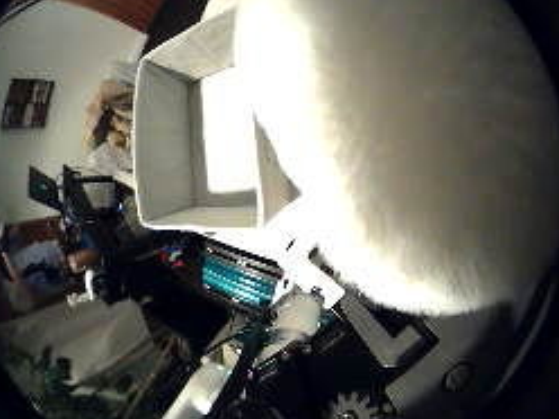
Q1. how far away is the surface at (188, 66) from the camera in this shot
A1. Roughly 24.8 centimeters from the viewpoint.

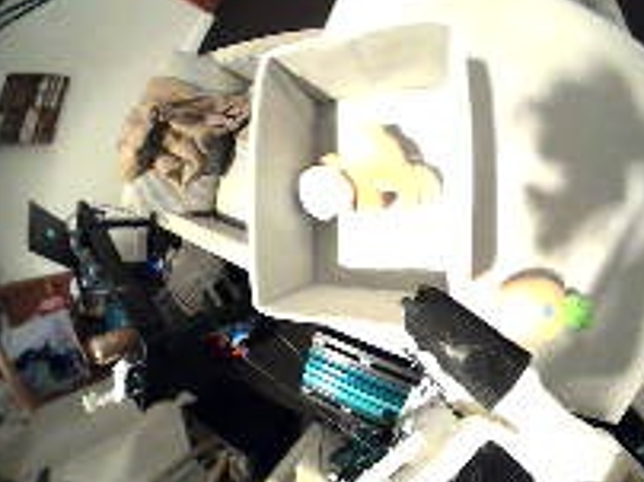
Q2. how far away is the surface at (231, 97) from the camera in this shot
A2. Roughly 85.0 centimeters from the viewpoint.

